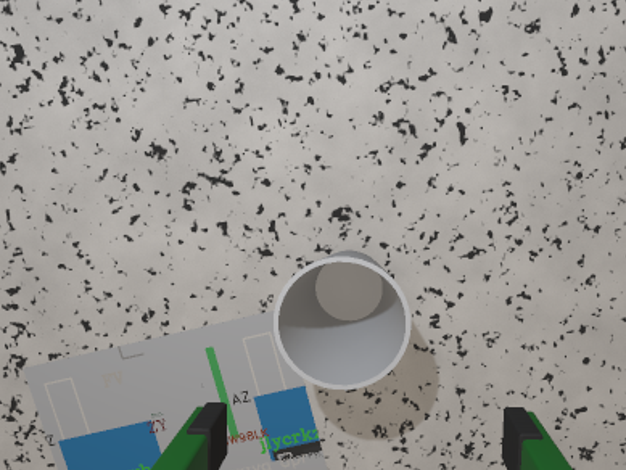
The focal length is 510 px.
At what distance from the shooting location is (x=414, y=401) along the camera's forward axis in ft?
1.295

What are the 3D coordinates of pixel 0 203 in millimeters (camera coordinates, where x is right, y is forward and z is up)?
(-229, 410, 23)

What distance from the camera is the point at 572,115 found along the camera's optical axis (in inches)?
13.81

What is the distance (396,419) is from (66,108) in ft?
1.112

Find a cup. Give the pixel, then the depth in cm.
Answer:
[341, 322], 38.4 cm

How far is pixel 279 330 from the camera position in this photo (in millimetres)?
304

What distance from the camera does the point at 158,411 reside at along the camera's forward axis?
420mm

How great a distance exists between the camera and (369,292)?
0.383 m

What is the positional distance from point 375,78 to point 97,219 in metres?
0.231

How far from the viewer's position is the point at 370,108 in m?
0.368

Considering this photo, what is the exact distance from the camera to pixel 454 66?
1.169 feet

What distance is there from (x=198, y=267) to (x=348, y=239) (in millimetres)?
115

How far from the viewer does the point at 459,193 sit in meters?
0.368

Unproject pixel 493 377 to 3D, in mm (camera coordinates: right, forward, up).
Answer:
(140, 385, -111)
